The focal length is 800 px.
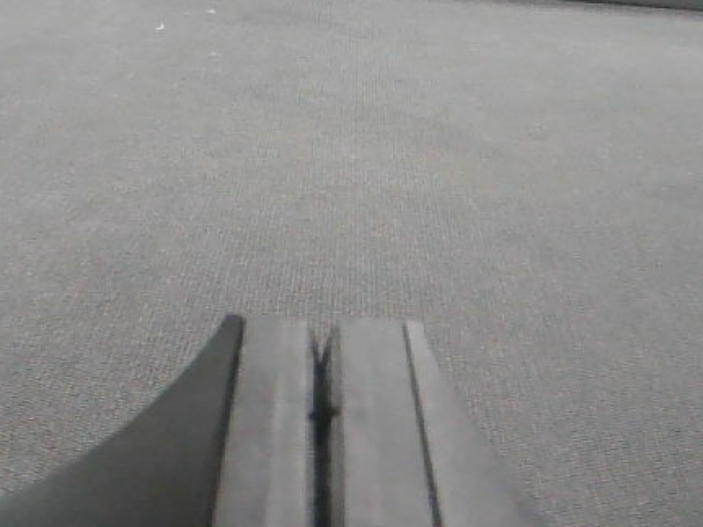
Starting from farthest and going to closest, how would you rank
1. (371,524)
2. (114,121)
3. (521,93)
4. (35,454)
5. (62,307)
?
(521,93) > (114,121) > (62,307) > (35,454) > (371,524)

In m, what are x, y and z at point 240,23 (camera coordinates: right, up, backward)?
(-0.099, 0.215, -0.705)

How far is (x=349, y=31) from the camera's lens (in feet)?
2.336

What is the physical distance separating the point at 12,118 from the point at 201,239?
0.186m

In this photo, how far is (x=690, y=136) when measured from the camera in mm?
581

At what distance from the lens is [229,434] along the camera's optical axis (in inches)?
3.43

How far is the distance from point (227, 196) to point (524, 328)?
170 millimetres

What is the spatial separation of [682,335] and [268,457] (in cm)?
31.9

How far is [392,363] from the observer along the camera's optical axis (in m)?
0.107

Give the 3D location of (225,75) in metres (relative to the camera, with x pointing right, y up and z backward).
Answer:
(-0.094, 0.141, -0.593)

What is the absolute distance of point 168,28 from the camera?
673 millimetres

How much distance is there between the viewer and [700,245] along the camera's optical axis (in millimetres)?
441

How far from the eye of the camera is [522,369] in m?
0.330

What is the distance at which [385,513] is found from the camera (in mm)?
80

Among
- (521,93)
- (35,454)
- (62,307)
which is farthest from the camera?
(521,93)

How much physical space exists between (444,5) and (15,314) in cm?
61.5

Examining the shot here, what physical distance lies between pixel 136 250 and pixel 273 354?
279 millimetres

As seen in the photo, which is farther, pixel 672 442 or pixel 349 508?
pixel 672 442

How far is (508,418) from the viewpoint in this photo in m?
0.304

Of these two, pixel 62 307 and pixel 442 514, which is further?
pixel 62 307

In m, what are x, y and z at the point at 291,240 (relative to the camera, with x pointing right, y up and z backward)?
(-0.030, 0.011, -0.395)

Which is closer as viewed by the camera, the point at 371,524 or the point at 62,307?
the point at 371,524

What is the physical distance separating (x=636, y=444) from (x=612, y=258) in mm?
137
